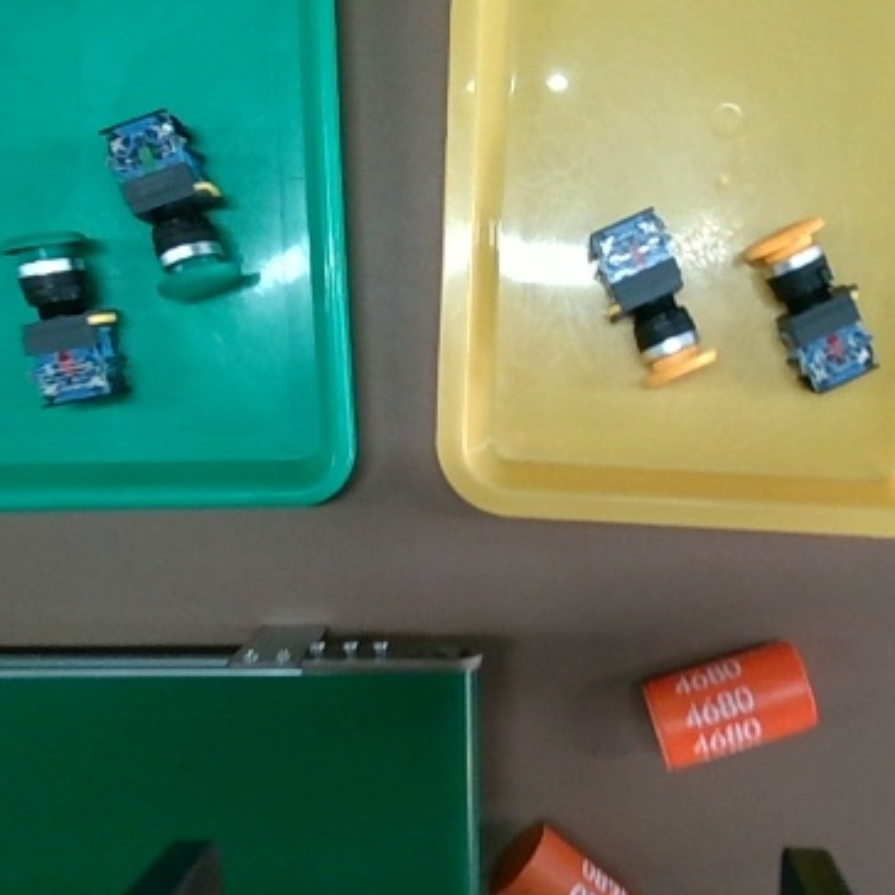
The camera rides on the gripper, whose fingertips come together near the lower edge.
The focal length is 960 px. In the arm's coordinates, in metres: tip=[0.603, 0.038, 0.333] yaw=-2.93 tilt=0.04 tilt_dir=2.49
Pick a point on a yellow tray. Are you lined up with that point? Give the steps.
Yellow tray: pixel (731, 79)
Spot straight below the gripper: (528, 546)
Gap right in the picture ≈ 0.100 m
Gap up in the picture ≈ 0.228 m
Picture right, in the arm's axes = (cos(yaw), sin(yaw)) = (cos(-2.93), sin(-2.93)) = (-0.978, -0.210)
Picture up, in the arm's axes = (-sin(yaw), cos(yaw)) = (0.210, -0.978)
Move = gap right · picture right + gap up · picture up = 0.100 · (-0.978, -0.210) + 0.228 · (0.210, -0.978) = (-0.050, -0.244) m
Goal = tip + move = (0.603, 0.038) + (-0.050, -0.244) = (0.553, -0.206) m
Length of the move = √((-0.050)² + (-0.244)²) = 0.249 m
Lined up (within 0.02 m)? 0.249 ≥ 0.02, so no
